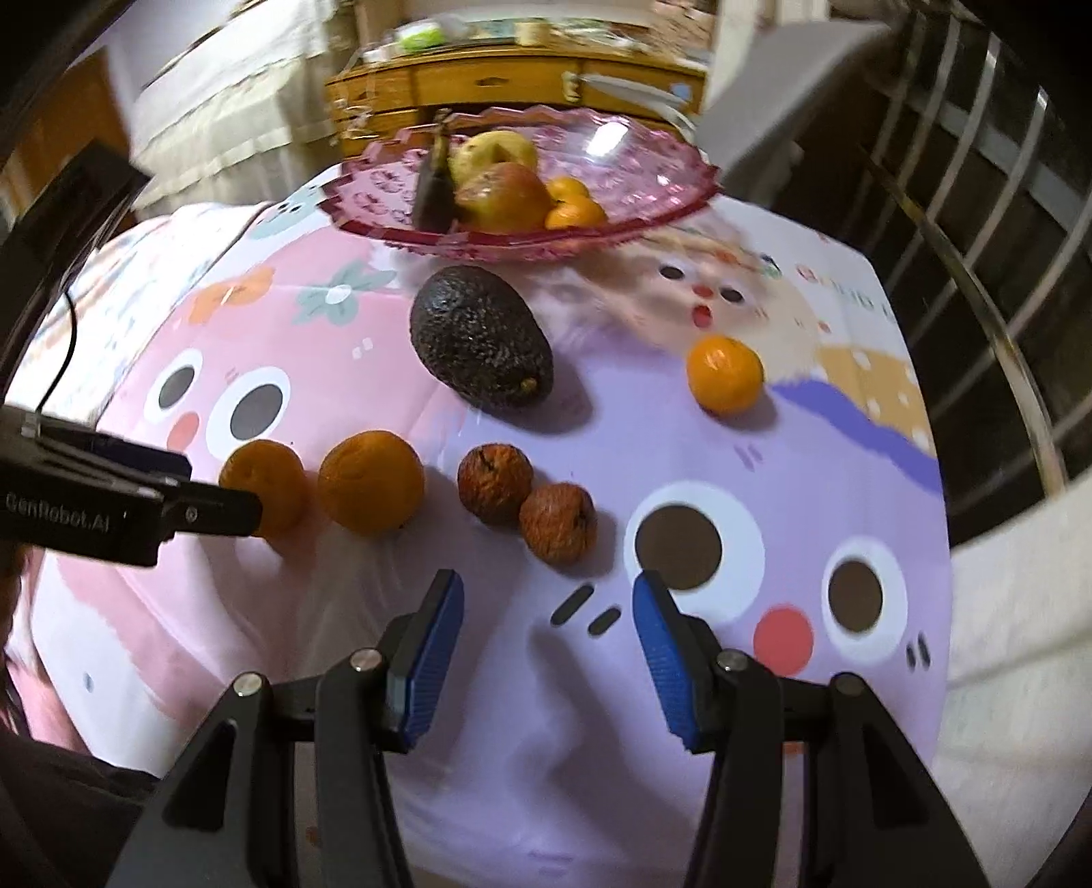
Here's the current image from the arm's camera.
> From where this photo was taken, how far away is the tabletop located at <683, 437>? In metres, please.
~0.20 metres
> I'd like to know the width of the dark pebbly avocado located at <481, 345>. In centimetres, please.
~5 centimetres
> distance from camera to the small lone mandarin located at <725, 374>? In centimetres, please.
~18 centimetres
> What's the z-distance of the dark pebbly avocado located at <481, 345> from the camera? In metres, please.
~0.17 metres
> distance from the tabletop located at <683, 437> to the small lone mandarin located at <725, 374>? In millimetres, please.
~38 millimetres
